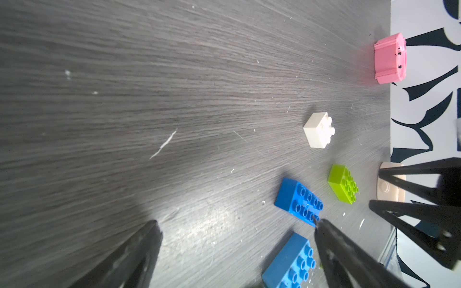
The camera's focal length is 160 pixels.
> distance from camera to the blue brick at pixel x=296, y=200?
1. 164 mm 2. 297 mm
1. 164 mm
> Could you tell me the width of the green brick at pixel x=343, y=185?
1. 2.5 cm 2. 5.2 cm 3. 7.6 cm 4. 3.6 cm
4. 3.6 cm
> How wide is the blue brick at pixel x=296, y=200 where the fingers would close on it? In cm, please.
2.9 cm
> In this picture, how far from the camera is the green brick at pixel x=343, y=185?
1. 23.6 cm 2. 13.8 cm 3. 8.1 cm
1. 23.6 cm
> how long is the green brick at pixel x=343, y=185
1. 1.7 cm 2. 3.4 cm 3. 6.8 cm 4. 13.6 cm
3. 6.8 cm
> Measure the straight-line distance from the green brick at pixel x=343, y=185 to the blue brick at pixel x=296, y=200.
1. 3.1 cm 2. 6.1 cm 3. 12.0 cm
3. 12.0 cm
